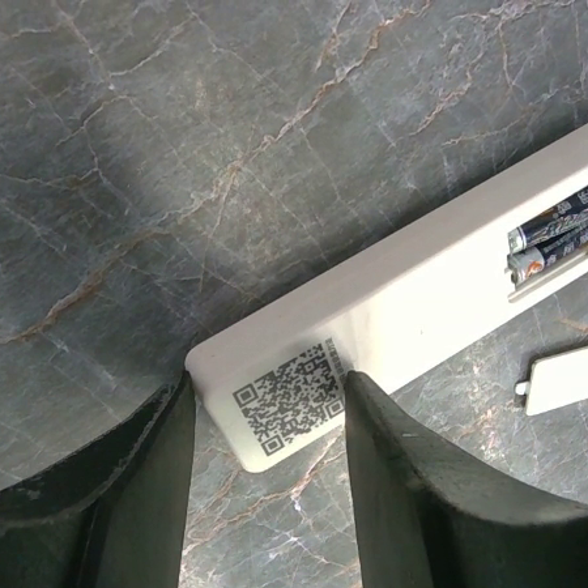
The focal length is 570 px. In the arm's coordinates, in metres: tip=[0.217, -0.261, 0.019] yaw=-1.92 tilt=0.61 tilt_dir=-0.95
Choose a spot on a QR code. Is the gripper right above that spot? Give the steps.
QR code: pixel (293, 399)
Where the gripper would land: (269, 385)
Error right in the image ≈ 0.003 m
Error up in the image ≈ 0.000 m
Image right, in the arm's axes = (cos(yaw), sin(yaw)) = (cos(-1.92), sin(-1.92)) = (-0.342, -0.940)
Image up, in the arm's axes = (-sin(yaw), cos(yaw)) = (0.940, -0.342)
Move = error right × image right + error up × image up = 0.003 × (-0.342, -0.940) + 0.000 × (0.940, -0.342) = (-0.001, -0.003) m
New position = tip + move = (0.217, -0.261) + (-0.001, -0.003) = (0.216, -0.264) m
Distance to move = √((-0.001)² + (-0.003)²) = 0.003 m
Lined up (within 0.02 m)? 0.003 < 0.02, so yes
